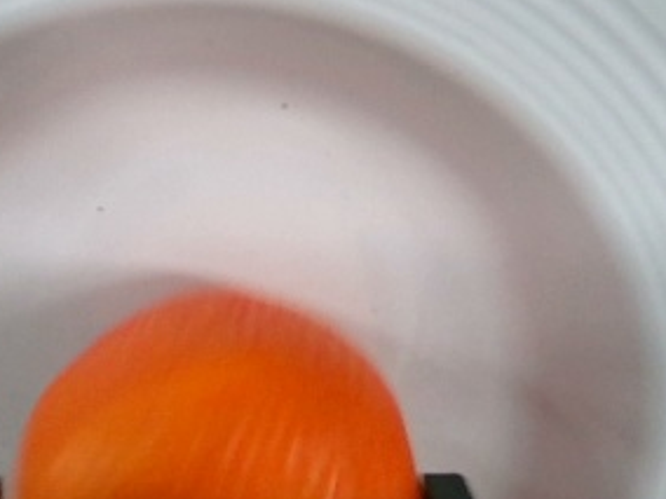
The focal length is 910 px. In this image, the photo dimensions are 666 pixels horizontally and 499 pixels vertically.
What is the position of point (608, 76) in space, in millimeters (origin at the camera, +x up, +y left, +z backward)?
(28, -44, -146)

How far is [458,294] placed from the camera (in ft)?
0.56

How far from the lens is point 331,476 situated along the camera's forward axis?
0.438 ft

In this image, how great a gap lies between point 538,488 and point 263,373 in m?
0.07

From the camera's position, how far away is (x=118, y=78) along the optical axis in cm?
15.4

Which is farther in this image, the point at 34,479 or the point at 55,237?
the point at 55,237

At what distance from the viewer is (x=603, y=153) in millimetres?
152

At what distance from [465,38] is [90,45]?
62 mm

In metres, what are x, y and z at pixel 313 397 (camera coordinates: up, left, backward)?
(-0.022, 0.003, -0.140)

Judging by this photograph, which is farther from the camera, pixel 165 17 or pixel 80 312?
pixel 80 312

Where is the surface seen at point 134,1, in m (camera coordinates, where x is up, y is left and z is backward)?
(0.041, 0.032, -0.145)

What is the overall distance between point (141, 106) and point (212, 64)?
15 millimetres

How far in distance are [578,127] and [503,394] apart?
0.05m

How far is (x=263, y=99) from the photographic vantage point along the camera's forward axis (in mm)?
158

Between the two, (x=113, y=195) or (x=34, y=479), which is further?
(x=113, y=195)

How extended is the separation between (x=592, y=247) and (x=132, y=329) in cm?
8.0

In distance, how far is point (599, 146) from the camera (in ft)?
0.50

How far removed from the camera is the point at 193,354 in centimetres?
14.1

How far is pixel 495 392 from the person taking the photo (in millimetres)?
175

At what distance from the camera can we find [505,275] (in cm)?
16.8

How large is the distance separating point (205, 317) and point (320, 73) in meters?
0.05
